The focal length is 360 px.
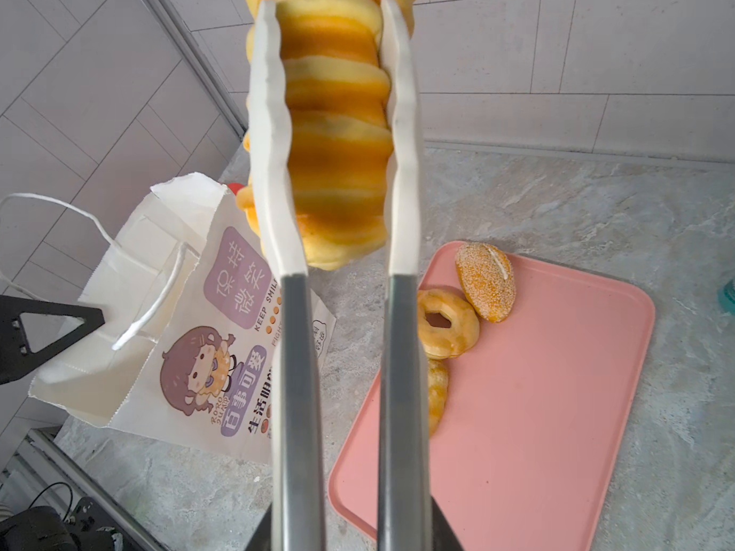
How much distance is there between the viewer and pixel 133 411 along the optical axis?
0.254 meters

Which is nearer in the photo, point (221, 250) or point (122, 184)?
point (221, 250)

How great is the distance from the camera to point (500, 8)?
488 mm

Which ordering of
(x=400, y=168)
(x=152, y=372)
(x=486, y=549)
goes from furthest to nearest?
(x=486, y=549), (x=152, y=372), (x=400, y=168)

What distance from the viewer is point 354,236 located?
4.45 inches

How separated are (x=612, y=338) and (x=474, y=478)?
22.1 centimetres

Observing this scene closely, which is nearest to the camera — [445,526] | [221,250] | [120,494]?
[445,526]

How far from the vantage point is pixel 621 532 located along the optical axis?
34.1 centimetres

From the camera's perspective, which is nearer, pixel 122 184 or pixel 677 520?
pixel 677 520

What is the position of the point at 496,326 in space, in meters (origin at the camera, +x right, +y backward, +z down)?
(0.166, -0.470, 0.065)

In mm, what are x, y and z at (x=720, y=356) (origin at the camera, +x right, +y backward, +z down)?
(375, -393, 82)

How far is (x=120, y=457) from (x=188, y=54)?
28.28 inches

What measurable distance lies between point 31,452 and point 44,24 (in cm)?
67.1

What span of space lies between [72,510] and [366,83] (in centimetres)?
74.7

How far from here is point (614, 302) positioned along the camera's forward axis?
445 mm

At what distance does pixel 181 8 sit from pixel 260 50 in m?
0.781

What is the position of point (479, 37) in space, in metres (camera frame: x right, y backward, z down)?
(0.150, -0.524, -0.296)

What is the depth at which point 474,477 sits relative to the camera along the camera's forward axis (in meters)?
0.393

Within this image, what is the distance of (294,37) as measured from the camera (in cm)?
10.9

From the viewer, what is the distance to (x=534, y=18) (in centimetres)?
48.3

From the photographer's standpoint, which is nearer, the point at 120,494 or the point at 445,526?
the point at 445,526

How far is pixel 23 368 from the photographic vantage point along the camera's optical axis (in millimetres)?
281

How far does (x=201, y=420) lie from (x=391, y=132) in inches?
12.05
